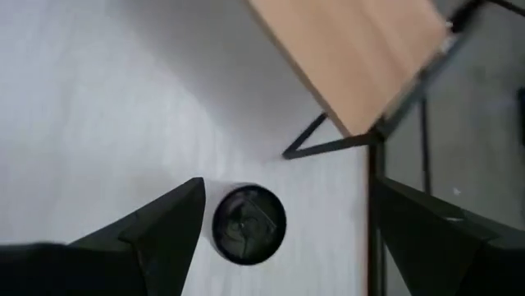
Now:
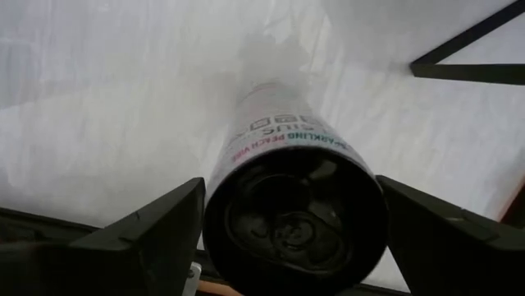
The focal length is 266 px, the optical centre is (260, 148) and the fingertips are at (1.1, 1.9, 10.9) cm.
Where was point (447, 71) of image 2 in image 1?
[304, 151]
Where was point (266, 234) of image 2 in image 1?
[238, 229]
